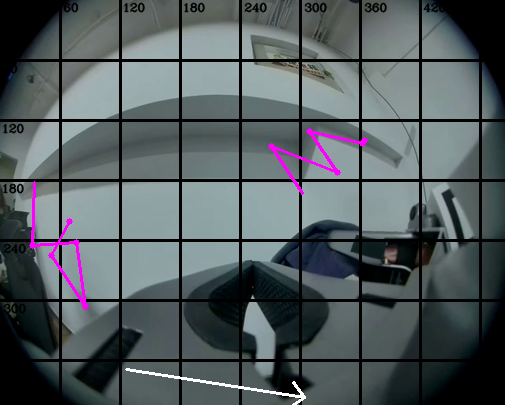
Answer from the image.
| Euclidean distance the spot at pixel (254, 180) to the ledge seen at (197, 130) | 25.0 centimeters |
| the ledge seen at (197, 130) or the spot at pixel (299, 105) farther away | the ledge seen at (197, 130) |
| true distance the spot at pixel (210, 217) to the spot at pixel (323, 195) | 35.3 centimeters |
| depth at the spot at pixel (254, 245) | 35.5 centimeters |
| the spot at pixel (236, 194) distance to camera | 36.4 centimeters |
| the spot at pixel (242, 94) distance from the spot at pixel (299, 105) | 14.7 centimeters |
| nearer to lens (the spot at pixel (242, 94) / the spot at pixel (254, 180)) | the spot at pixel (242, 94) |
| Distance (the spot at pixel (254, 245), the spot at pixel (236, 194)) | 16.9 centimeters |
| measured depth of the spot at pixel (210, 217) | 34.4 centimeters |
